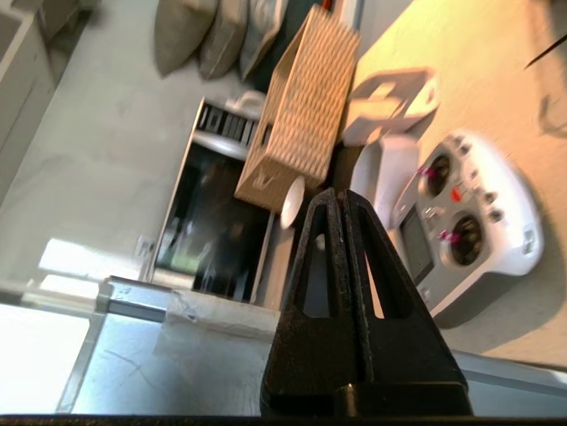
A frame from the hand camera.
[request] How far does point (93, 206) sit from the wicker basket @ (299, 118) in inches? Digits only.
[reply] 33.7
[request] The wicker basket @ (299, 118) and point (221, 258): which is further from the camera?
[reply] point (221, 258)
[request] Point (133, 192) — depth in inches? Digits only.
[reply] 53.7
[request] Find the depth of point (244, 142). Measure in inches. Digits only.
[reply] 41.2
[request] camera-to-point (50, 149) minus camera-to-point (310, 27) in inches? Digits only.
[reply] 17.7
[request] distance camera point (93, 206)
Measure in inches. Digits only.
[reply] 51.4
[request] How far are point (133, 192) and point (244, 142) from each other in inches? Digits only.
[reply] 21.0
[request] What is the Euclidean distance between point (253, 243) and point (221, 258) in inches? Digits only.
[reply] 3.7
